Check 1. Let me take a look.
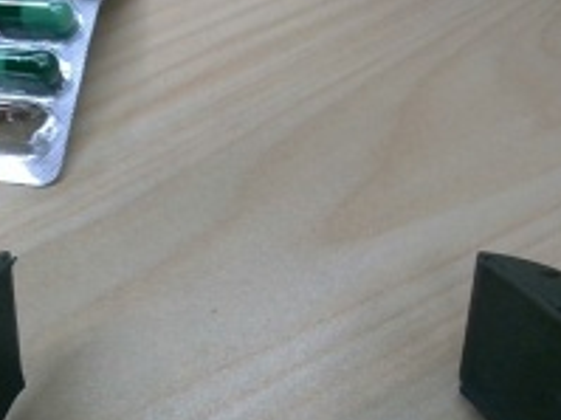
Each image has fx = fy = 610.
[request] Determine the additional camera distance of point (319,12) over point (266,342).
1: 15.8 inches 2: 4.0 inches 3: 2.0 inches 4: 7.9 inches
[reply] 3
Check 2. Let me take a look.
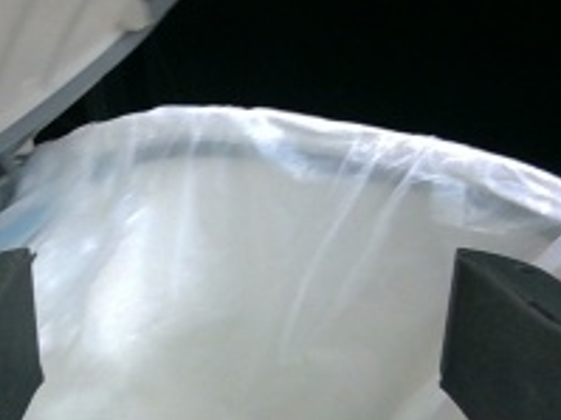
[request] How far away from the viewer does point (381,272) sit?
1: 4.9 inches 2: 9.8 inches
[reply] 2
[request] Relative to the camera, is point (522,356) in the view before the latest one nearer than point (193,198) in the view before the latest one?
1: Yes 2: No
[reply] 1
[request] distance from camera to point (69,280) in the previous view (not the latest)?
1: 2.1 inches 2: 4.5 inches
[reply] 2
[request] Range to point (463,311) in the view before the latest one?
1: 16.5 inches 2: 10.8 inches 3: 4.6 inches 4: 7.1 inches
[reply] 3
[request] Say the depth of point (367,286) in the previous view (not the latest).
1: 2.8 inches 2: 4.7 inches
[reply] 2
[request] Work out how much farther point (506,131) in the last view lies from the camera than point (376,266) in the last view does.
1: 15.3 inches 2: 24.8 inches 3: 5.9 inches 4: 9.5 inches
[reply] 4
